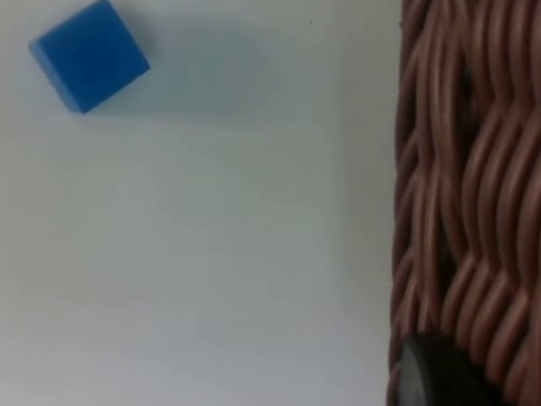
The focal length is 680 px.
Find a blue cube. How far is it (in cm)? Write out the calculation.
Location: (90, 54)
Edges: (51, 82), (129, 31)
Apparent size = √((129 - 51)² + (82 - 31)²) = 93 px
Actual size ≈ 3.5 cm
Depth = focal length × actual size / apparent size = 680 × 3.5 / 93 = 25.6 cm
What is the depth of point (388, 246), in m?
0.324
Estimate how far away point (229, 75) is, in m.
0.289
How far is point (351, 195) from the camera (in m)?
0.314
